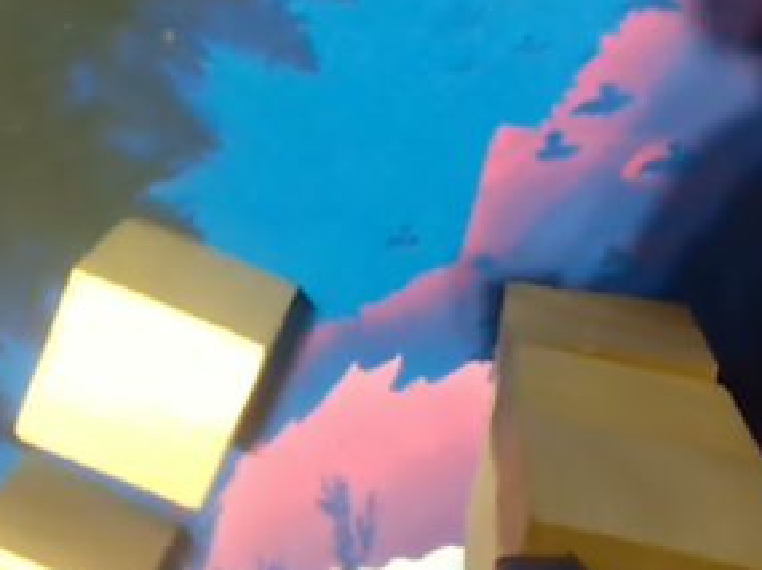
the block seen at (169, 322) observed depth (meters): 0.345
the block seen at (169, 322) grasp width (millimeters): 61
